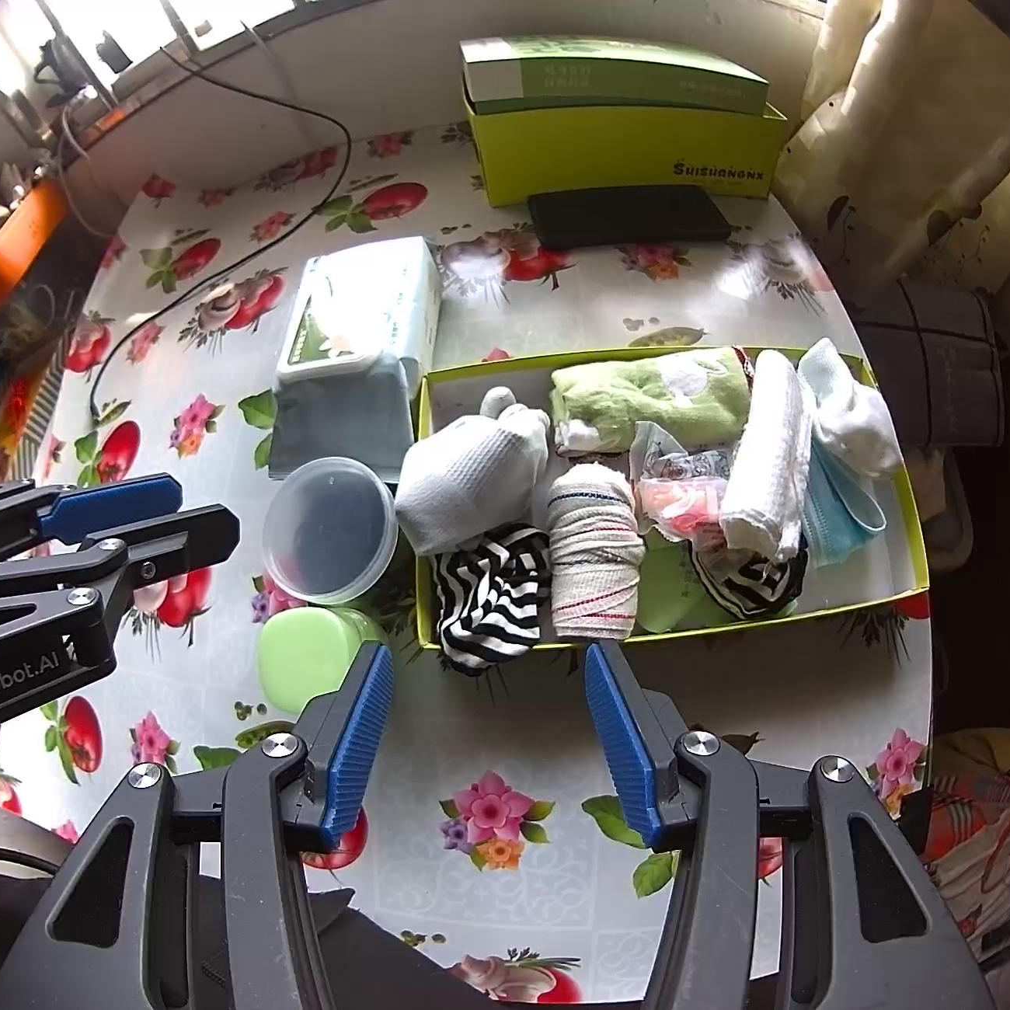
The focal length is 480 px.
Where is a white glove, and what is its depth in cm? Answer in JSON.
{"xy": [468, 475], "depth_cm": 20.9}
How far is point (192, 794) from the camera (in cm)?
6.5
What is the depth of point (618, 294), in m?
0.302
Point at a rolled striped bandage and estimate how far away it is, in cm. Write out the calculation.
Location: (596, 560)
Edges: (550, 554), (644, 550)
Span in pixels = √((644 − 550)² + (554 − 550)²) = 94 px
True span ≈ 4.3 cm
Distance = focal length × true span ÷ span in pixels = 480 × 4.3 ÷ 94 = 22.0 cm
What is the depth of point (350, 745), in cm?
8.3
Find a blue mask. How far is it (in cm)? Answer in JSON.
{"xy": [841, 506], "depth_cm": 20.6}
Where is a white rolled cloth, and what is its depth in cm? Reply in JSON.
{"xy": [771, 459], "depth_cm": 17.3}
